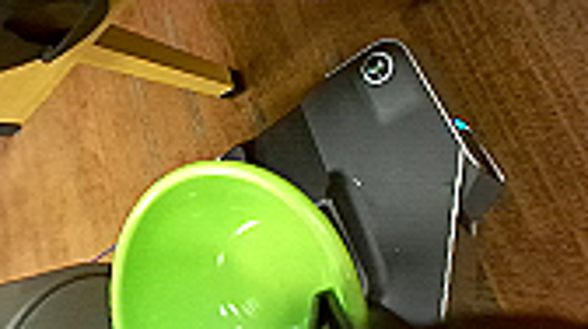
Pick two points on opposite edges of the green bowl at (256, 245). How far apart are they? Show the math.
Physical size ~ 10.6 cm
Endpoints: (117, 245), (344, 245)
Size in the image = 344 - 117 = 227 px
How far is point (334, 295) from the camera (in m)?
0.132
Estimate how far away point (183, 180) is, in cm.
14.5
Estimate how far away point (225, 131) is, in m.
1.151
